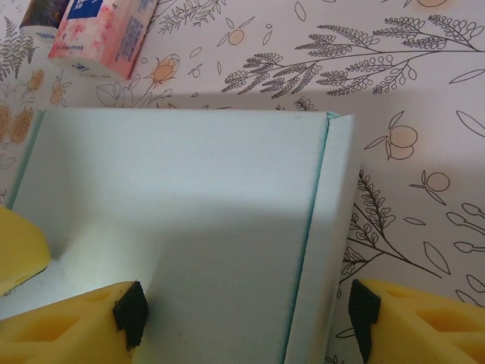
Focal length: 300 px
**Question:** How big is the gap between the gripper tips and the box at column 183, row 220?
1) 2.7 in 2) 1.2 in 3) 12.5 in 4) 5.8 in
**Answer:** 2

